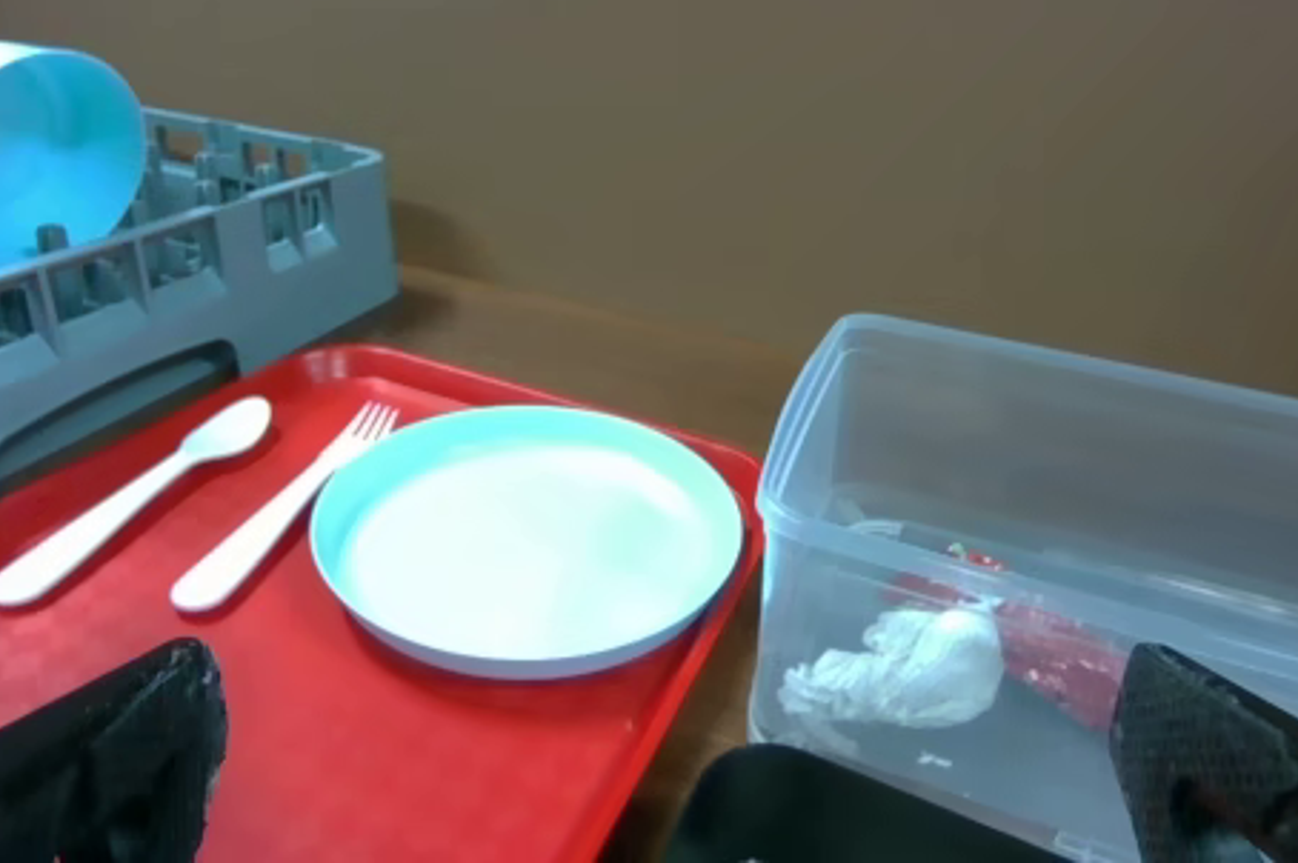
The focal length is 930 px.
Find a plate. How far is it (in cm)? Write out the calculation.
Location: (527, 530)
Edge pixels: (313, 542), (739, 542)
Apparent size = 739 - 313 = 426 px
True size: about 17.7 cm
Distance = focal length * true size / apparent size = 930 * 17.7 / 426 = 38.6 cm
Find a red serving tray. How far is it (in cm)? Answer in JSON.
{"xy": [401, 761], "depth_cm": 30.2}
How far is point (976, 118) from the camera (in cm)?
53.4
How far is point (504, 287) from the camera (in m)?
0.695
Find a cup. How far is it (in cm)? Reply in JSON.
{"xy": [12, 132], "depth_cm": 45.9}
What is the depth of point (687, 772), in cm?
31.0
